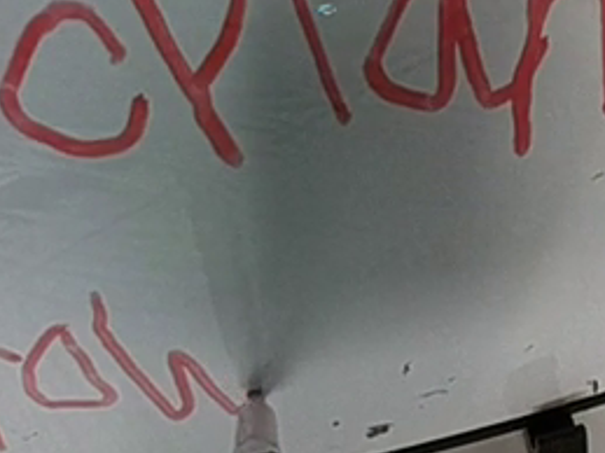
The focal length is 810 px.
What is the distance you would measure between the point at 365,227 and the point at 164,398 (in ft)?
0.20

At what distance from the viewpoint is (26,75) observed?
96 millimetres

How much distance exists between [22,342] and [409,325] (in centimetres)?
7.3

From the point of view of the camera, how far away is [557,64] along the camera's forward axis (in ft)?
0.36

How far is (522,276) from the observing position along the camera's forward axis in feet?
0.48

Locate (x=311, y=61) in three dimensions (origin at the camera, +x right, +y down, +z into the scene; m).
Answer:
(0.001, -0.021, 0.101)

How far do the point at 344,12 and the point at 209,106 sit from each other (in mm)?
22

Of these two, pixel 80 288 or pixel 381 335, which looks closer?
pixel 80 288

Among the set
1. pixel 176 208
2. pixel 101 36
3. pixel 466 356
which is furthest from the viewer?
pixel 466 356

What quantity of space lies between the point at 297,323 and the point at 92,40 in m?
0.07

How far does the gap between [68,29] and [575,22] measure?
0.07 m

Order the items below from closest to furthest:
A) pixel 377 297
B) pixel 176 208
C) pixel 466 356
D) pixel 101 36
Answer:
pixel 101 36 → pixel 176 208 → pixel 377 297 → pixel 466 356

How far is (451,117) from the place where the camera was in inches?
4.46

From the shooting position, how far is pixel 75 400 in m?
0.16

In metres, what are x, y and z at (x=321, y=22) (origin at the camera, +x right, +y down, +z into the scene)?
(0.002, -0.025, 0.097)

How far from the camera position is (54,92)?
0.10m

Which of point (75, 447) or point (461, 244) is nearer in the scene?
point (461, 244)

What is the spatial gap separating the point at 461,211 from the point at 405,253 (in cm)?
1.3

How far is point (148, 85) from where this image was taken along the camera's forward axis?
10.0 centimetres

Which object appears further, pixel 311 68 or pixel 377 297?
pixel 377 297

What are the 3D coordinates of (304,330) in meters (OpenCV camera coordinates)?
(0.000, 0.019, 0.149)

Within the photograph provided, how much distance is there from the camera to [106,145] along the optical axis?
107mm

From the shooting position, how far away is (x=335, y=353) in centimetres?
15.7
